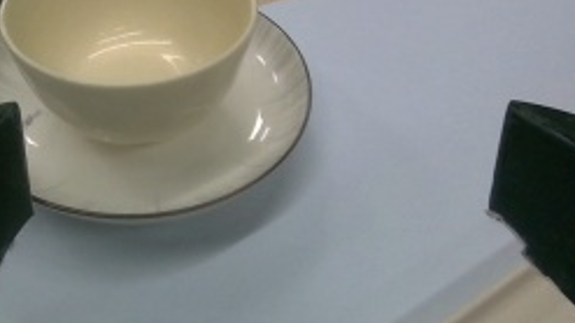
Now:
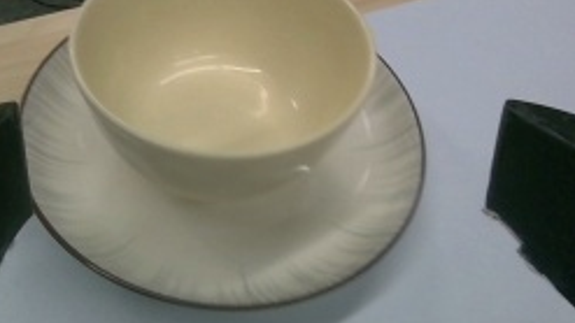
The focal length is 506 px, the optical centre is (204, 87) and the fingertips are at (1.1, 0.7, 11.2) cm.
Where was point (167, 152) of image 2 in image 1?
[82, 88]
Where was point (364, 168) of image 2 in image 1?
[267, 117]
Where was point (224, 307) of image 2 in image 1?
[133, 213]
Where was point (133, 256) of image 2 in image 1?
[66, 192]
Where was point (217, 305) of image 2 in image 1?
[129, 214]
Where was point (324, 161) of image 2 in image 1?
[225, 104]
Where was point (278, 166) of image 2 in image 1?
[180, 99]
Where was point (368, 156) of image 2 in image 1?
[271, 107]
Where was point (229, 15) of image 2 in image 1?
out of view
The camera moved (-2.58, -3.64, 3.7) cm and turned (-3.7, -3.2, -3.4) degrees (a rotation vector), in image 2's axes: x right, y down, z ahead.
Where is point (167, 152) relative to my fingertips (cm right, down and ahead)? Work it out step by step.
Match in image 1: (82, 88)
Lens distortion: small
With the camera's turn undone = (82, 88) rotated by (3.7, 3.2, 3.4) degrees = (112, 49)
Parallax in y = 49 - 152 = -103 px
Pixels from centre = 49 - 87 = -38 px
Depth = (focal length · move down - pixels from centre · move ahead) / parallax = (506 · (-3.64) - (-38) · 3.7) / (-103) = (-1841.84 - (-140.6)) / (-103) = -1701.24 / (-103) = 16.5 cm
Right of the camera = (x - centre x) · depth / focal length = (167 - 204) · 16.5 / 506 = -1.2 cm
Down from the camera = (y - centre y) · depth / focal length = (152 - 87) · 16.5 / 506 = 2.1 cm
From the fingertips = (right, down, depth) - fingertips = (-1.2, 2.1, 16.5) - (1.1, 0.7, 11.2) = (-2.3, 1.4, 5.3) cm
If I closed now, would that point be between the fingertips? no
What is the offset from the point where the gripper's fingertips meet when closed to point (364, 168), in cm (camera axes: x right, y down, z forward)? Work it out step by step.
Match in image 1: (267, 117)
Lens distortion: small
With the camera's turn undone = (267, 117) rotated by (3.7, 3.2, 3.4) degrees = (295, 89)
Parallax in y = 89 - 168 = -79 px
Pixels from centre = 89 - 87 = 2 px
Depth = (focal length · move down - pixels from centre · move ahead) / parallax = (506 · (-3.64) - 2 · 3.7) / (-79) = (-1841.84 - 7.4) / (-79) = -1849.24 / (-79) = 23.4 cm
Right of the camera = (x - centre x) · depth / focal length = (364 - 204) · 23.4 / 506 = 7.4 cm
Down from the camera = (y - centre y) · depth / focal length = (168 - 87) · 23.4 / 506 = 3.7 cm
From the fingertips = (right, down, depth) - fingertips = (7.4, 3.7, 23.4) - (1.1, 0.7, 11.2) = (6.3, 3.0, 12.2) cm
If I closed now, would that point be between the fingertips? no
